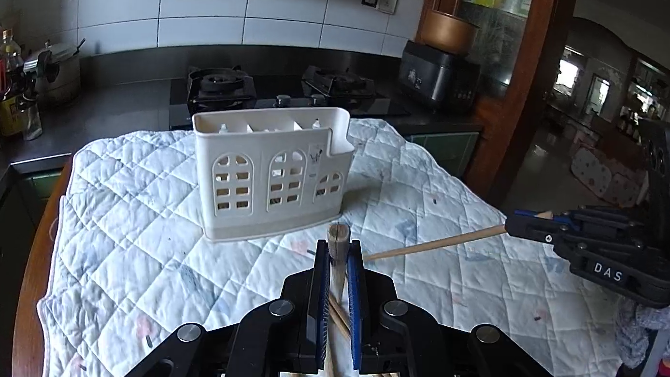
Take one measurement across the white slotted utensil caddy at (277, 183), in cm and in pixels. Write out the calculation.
Real span: about 15.4 cm
Edges: (271, 108), (281, 232)
Span in the image = sqrt((281 - 271)^2 + (232 - 108)^2) = 124 px
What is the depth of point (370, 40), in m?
1.265
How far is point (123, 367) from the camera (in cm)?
17.1
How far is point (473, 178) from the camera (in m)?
1.216
